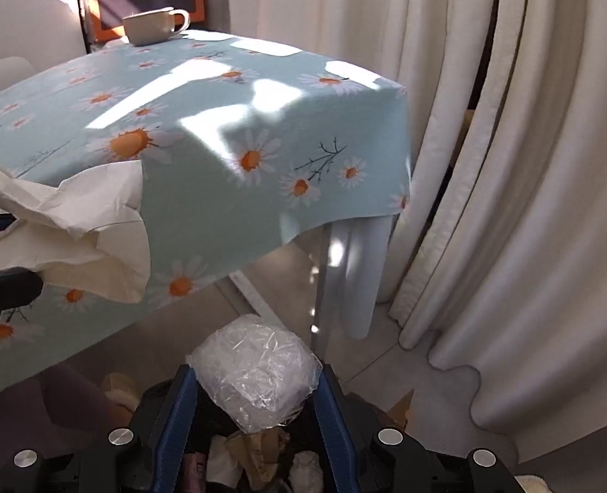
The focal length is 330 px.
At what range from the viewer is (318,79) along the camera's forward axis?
30.5 centimetres

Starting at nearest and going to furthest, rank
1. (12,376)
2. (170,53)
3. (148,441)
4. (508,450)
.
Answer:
1. (148,441)
2. (12,376)
3. (170,53)
4. (508,450)

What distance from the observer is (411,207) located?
781 millimetres

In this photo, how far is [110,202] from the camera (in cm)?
9.8

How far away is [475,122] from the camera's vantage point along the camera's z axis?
1.832 feet

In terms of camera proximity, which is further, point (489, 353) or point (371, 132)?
point (489, 353)

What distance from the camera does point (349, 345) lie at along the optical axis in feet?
2.988

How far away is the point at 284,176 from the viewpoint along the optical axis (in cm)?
30.0

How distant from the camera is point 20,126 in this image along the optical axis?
0.764ft

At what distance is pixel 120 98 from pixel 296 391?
293 mm

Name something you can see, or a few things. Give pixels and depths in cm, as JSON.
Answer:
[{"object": "white cup", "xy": [151, 25], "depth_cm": 46.8}, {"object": "daisy-print cloth", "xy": [203, 110], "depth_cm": 22.5}]

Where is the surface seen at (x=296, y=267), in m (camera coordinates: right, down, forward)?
(-0.024, 0.072, 1.122)

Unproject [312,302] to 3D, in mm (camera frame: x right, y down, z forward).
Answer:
(29, 171, 1019)

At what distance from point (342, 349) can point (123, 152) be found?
82.4cm

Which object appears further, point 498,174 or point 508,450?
point 508,450

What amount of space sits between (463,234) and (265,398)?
0.659 metres

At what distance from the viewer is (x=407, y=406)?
526mm

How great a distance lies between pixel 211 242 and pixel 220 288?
765 mm
